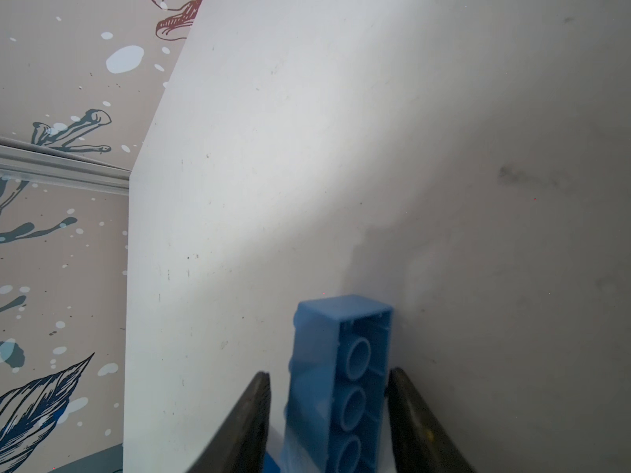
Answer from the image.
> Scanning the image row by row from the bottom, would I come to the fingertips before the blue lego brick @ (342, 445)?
no
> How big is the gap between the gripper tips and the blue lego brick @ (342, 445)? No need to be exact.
0.02 m
